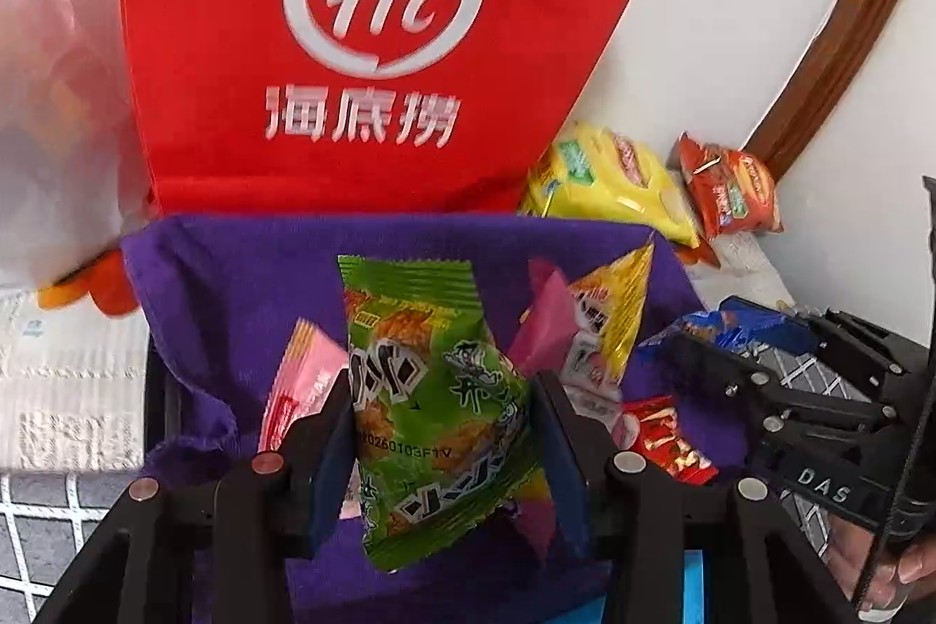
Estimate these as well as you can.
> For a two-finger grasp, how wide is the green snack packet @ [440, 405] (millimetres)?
41 mm
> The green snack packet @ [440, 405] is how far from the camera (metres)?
0.091 m
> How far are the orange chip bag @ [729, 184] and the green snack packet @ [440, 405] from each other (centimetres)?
46.5 cm
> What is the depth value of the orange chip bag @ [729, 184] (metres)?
0.403 m
